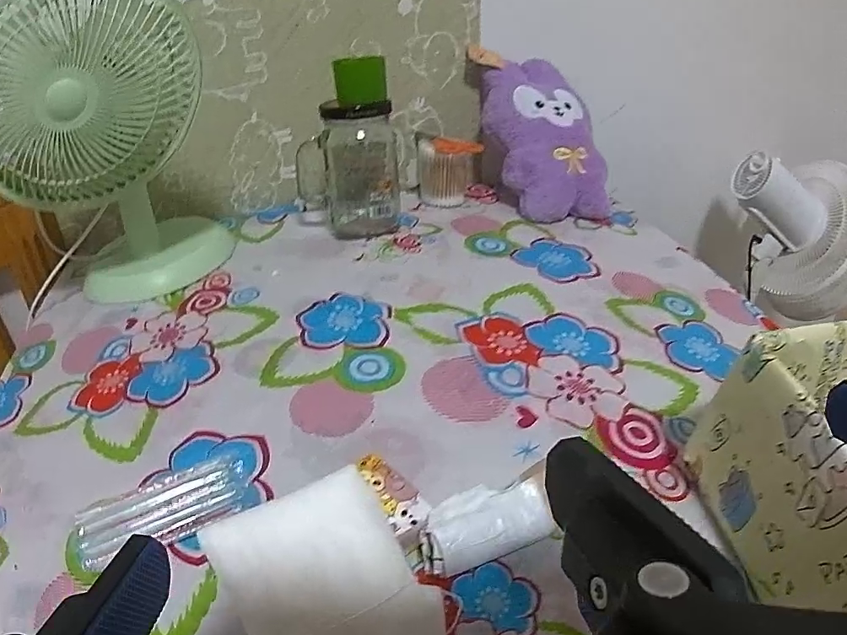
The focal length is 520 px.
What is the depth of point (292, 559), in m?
0.186
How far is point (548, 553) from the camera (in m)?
0.234
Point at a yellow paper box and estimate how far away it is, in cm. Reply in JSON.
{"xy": [804, 481], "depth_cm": 15.9}
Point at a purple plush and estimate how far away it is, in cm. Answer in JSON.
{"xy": [547, 144], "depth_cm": 50.0}
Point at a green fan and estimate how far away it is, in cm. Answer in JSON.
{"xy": [87, 127], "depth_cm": 31.4}
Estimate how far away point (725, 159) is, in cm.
66.5
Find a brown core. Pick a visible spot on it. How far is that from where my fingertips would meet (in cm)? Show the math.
Where the fingertips would meet: pixel (369, 530), depth ≈ 13.1 cm
Brown core: pixel (492, 524), depth ≈ 22.5 cm
Forward = object depth − fingertip depth = 22.5 − 13.1 = 9.4 cm
Right of the fingertips ≈ 5.5 cm
Down from the fingertips ≈ 2.3 cm
Straight-line distance = √(forward² + right² + down²) = √(9.4² + 5.5² + 2.3²) = 11.1 cm
